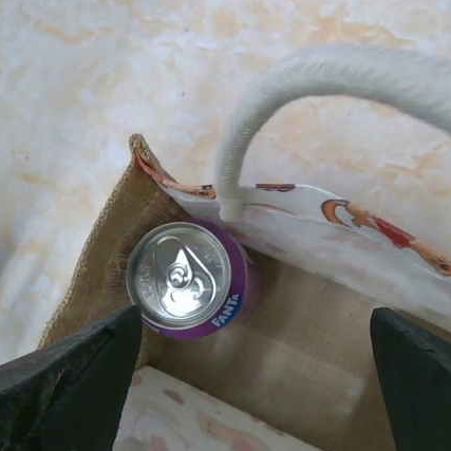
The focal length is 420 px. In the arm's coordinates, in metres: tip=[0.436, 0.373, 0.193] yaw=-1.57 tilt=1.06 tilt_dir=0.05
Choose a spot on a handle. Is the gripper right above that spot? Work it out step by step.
Handle: at (426, 87)
Where the gripper would land: (278, 322)
Error right in the image ≈ 0.037 m
Error up in the image ≈ 0.033 m
Image right, in the arm's axes = (cos(yaw), sin(yaw)) = (cos(-1.57), sin(-1.57)) = (0.001, -1.000)
Image up, in the arm's axes = (-sin(yaw), cos(yaw)) = (1.000, 0.001)
Move = error right × image right + error up × image up = 0.037 × (0.001, -1.000) + 0.033 × (1.000, 0.001) = (0.033, -0.037) m
Goal = tip + move = (0.436, 0.373) + (0.033, -0.037) = (0.469, 0.336) m
Length of the move = √(0.033² + (-0.037)²) = 0.050 m
Lined up (within 0.02 m)? 0.050 ≥ 0.02, so no
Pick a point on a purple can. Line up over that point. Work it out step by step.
Purple can: at (193, 278)
Where the gripper would land: (278, 322)
Error right in the image ≈ -0.037 m
Error up in the image ≈ 0.018 m
Image right, in the arm's axes = (cos(yaw), sin(yaw)) = (cos(-1.57), sin(-1.57)) = (0.001, -1.000)
Image up, in the arm's axes = (-sin(yaw), cos(yaw)) = (1.000, 0.001)
Move = error right × image right + error up × image up = -0.037 × (0.001, -1.000) + 0.018 × (1.000, 0.001) = (0.018, 0.037) m
Goal = tip + move = (0.436, 0.373) + (0.018, 0.037) = (0.454, 0.410) m
Length of the move = √(0.018² + 0.037²) = 0.041 m
Lined up to begin with (within 0.02 m)? 0.041 ≥ 0.02, so no
